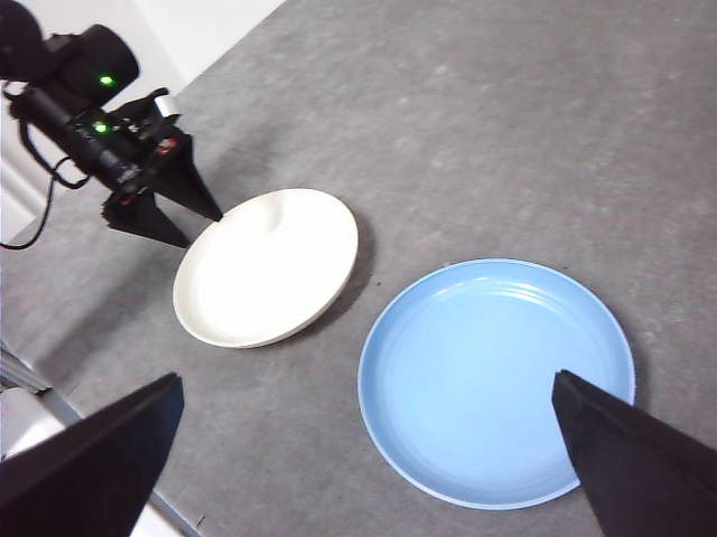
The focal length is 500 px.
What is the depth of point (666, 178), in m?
0.463
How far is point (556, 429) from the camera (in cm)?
36.0
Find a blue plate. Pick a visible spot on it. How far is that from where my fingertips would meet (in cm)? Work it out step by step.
Where the fingertips would meet: at (371, 387), depth: about 12.3 cm
Blue plate: at (462, 358), depth: about 40.7 cm
Forward = object depth - fingertip depth = 40.7 - 12.3 = 28.4 cm
Right of the fingertips: about 7.5 cm
Down from the fingertips: about 4.4 cm
Distance = sqrt(forward^2 + right^2 + down^2) = sqrt(28.4^2 + 7.5^2 + 4.4^2) = 29.7 cm
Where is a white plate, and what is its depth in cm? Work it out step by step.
Location: (267, 267)
Edge pixels: (183, 324), (351, 212)
Size in pixels = sqrt((351 - 183)^2 + (324 - 212)^2) = 202 px
Actual size: about 19.8 cm
Distance = focal length * actual size / size in pixels = 500 * 19.8 / 202 = 49.0 cm
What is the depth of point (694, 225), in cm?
42.7
